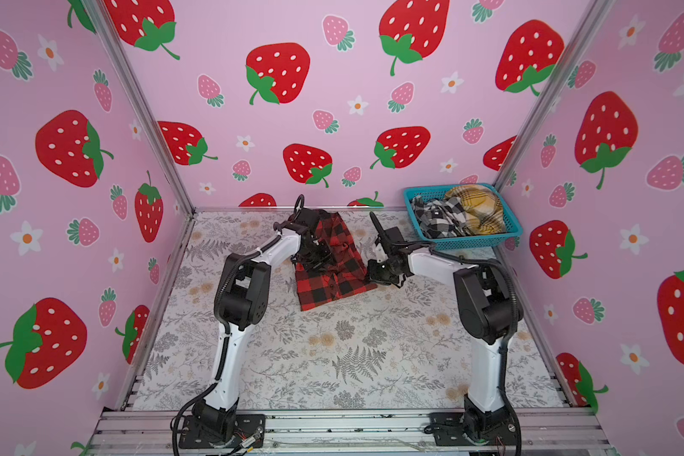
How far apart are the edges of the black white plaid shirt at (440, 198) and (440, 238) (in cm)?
18.0
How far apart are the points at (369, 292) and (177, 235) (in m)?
0.77
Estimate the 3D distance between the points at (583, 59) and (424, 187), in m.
0.54
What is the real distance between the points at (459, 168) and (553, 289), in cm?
49.8
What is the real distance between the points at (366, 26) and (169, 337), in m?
1.01
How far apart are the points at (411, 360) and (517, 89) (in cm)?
84.7
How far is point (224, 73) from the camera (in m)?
0.88
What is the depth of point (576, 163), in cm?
82.3
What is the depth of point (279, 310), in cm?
96.0
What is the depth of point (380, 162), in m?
1.12
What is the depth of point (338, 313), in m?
0.96
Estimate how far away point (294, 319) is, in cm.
94.1
